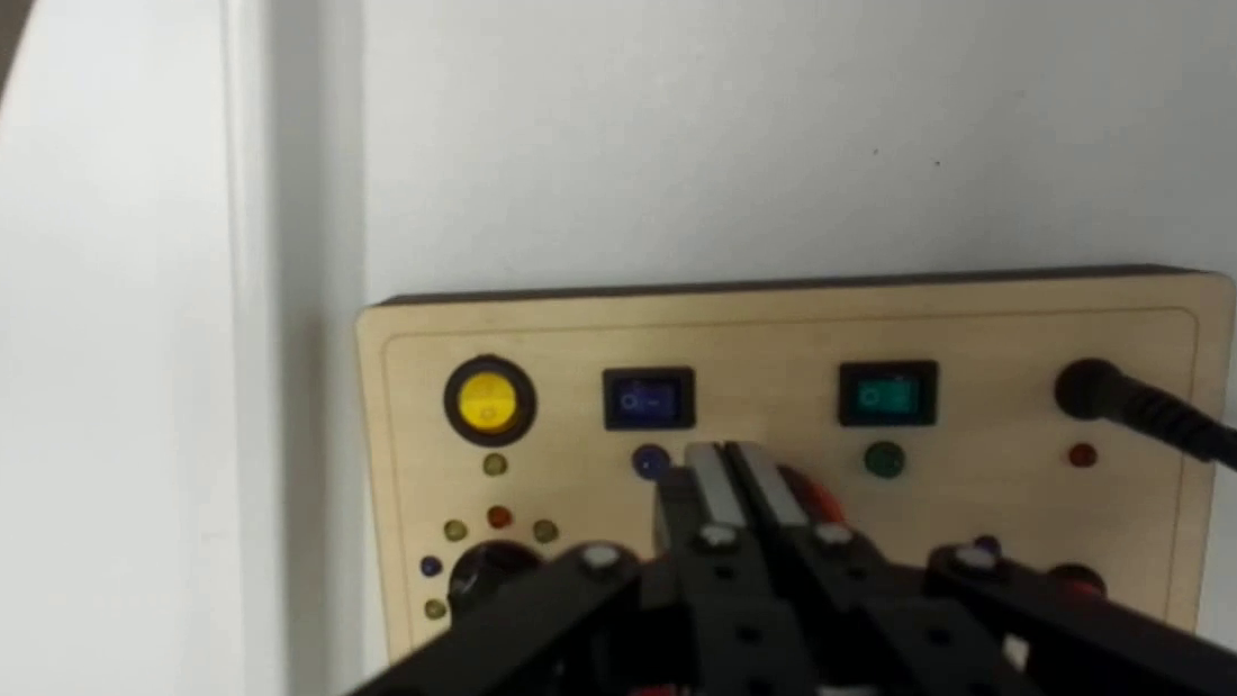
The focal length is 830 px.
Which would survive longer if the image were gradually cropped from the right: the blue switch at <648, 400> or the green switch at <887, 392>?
The blue switch
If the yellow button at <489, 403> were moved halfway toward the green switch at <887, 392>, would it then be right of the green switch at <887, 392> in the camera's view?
No
